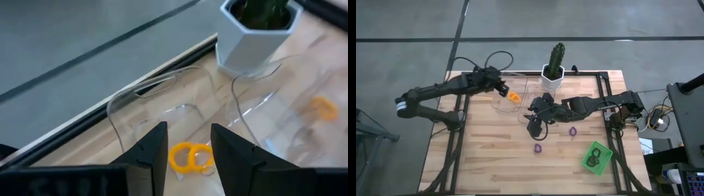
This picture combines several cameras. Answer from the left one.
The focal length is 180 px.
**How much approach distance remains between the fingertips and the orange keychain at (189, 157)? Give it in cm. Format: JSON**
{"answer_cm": 16.4}

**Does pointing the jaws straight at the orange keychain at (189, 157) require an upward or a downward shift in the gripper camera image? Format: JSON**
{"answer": "down"}

